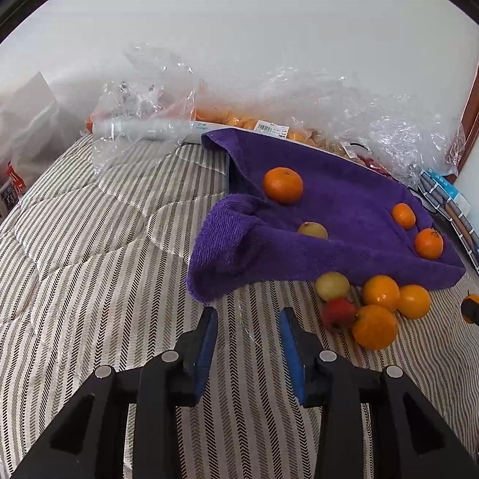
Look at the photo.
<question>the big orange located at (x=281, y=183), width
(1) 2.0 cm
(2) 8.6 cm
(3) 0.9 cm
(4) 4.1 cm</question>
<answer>4</answer>
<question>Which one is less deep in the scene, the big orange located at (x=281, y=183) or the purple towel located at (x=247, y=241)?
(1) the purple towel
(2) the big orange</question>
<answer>1</answer>
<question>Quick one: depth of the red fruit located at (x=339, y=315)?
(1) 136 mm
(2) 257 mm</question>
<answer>1</answer>
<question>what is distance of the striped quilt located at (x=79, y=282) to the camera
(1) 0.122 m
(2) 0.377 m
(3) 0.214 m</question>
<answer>1</answer>
